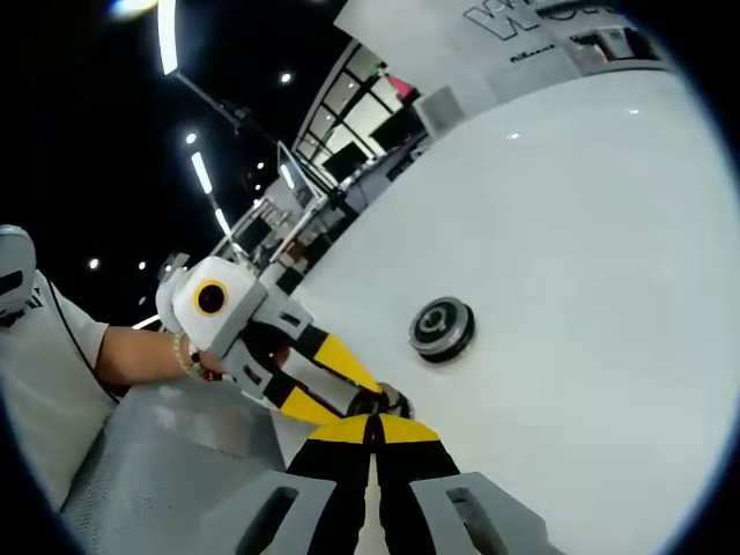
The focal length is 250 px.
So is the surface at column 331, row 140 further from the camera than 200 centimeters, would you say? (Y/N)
Y
